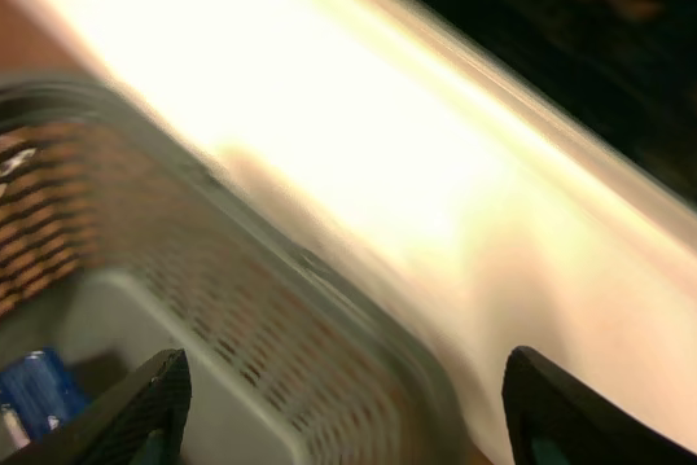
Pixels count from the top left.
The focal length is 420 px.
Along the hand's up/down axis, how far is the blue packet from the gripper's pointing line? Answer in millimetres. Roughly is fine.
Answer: 218 mm down
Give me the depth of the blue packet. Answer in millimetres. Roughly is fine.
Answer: About 372 mm
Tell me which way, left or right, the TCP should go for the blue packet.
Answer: Left
